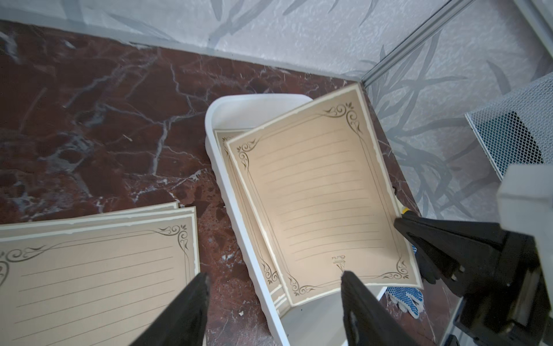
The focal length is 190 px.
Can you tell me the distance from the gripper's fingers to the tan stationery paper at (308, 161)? 157 millimetres.
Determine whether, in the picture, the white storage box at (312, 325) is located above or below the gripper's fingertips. Below.
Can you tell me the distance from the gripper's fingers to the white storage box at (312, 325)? 257 millimetres.
